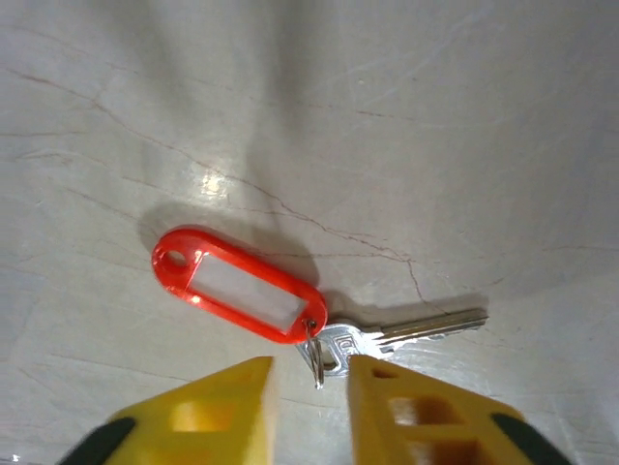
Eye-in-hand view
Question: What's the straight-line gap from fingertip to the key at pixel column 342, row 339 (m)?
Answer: About 0.020 m straight-line.

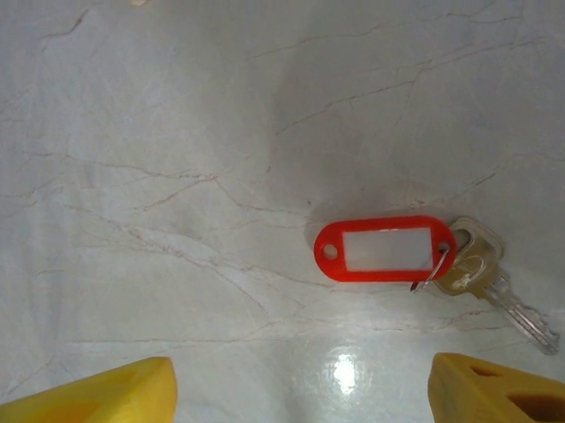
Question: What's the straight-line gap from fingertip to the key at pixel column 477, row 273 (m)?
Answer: About 0.071 m straight-line.

